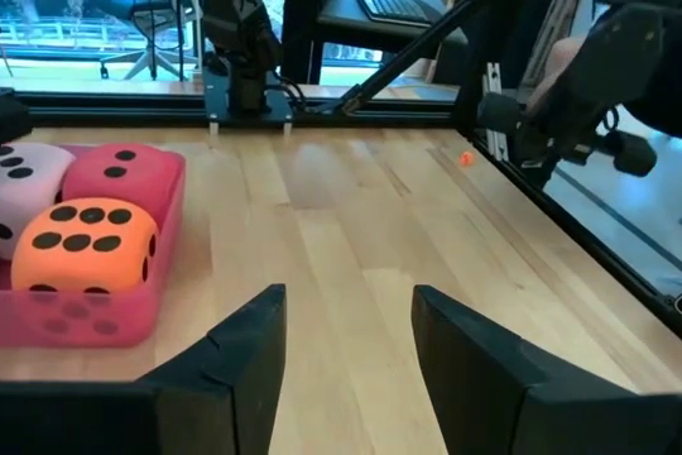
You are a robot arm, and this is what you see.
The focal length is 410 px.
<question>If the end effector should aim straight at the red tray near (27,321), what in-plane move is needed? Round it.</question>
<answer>Left: 20 cm and down: 10 cm.</answer>
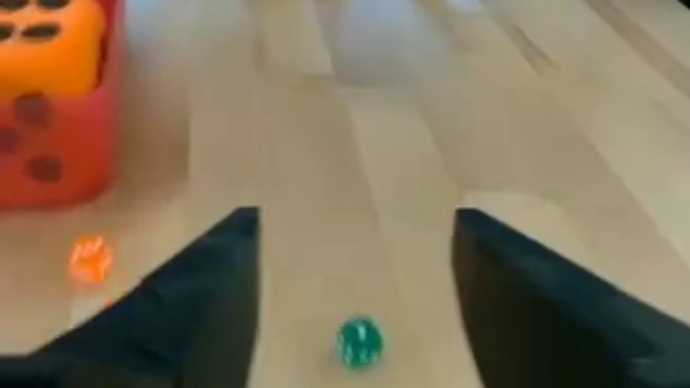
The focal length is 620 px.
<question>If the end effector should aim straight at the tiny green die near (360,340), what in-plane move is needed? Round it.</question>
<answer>Right: 2 cm and down: 11 cm.</answer>
